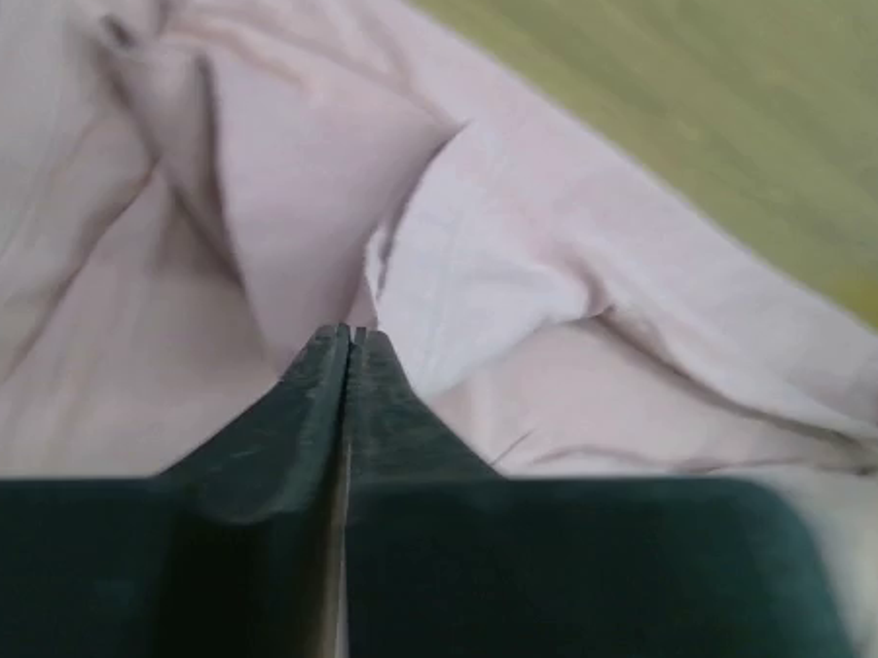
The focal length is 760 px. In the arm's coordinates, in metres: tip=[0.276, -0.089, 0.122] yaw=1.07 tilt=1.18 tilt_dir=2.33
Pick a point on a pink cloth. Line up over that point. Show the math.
Pink cloth: pixel (228, 150)
Where the gripper would land: (154, 366)
Gap right in the picture ≈ 0.012 m
Gap up in the picture ≈ 0.066 m
Picture right, in the arm's axes = (cos(yaw), sin(yaw)) = (cos(1.07), sin(1.07)) = (0.480, 0.877)
Picture up, in the arm's axes = (-sin(yaw), cos(yaw)) = (-0.877, 0.480)
Move = gap right · picture right + gap up · picture up = 0.012 · (0.480, 0.877) + 0.066 · (-0.877, 0.480) = (-0.052, 0.042) m
Goal = tip + move = (0.276, -0.089) + (-0.052, 0.042) = (0.224, -0.047) m
Length of the move = √((-0.052)² + 0.042²) = 0.067 m
Already lined up (within 0.02 m)? 0.067 ≥ 0.02, so no
